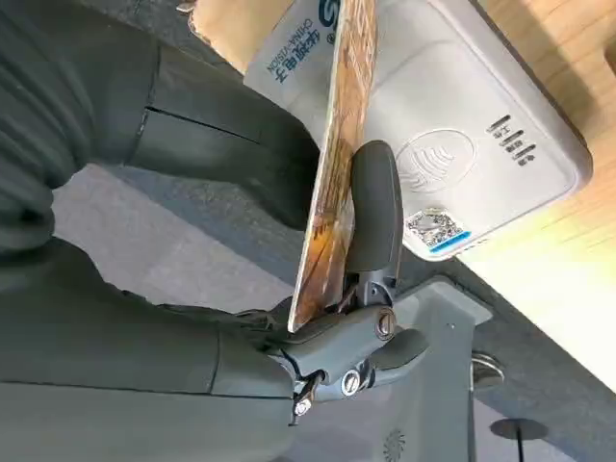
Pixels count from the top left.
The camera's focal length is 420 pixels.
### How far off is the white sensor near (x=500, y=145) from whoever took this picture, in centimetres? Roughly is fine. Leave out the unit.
15

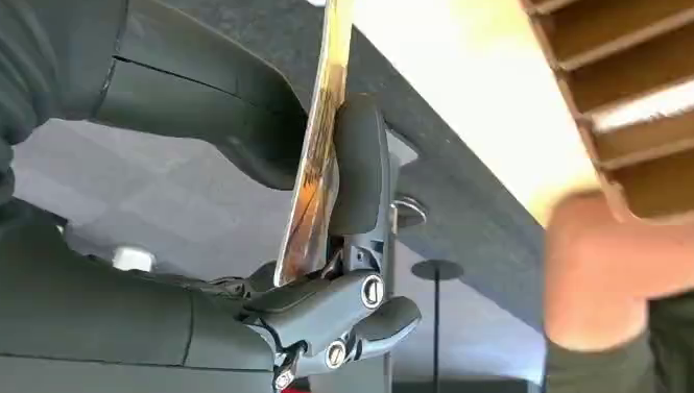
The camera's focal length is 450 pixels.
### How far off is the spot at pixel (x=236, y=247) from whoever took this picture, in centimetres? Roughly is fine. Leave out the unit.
227

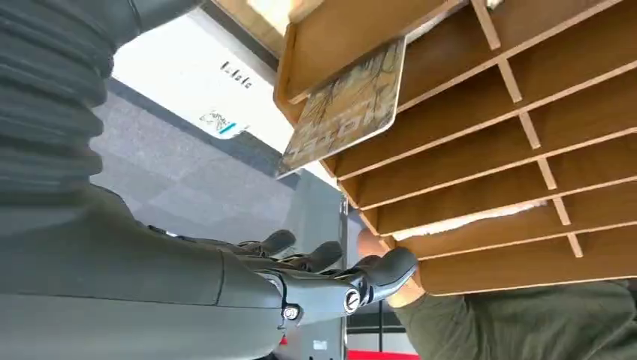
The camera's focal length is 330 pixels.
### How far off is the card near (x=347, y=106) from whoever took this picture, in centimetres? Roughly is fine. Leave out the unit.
13

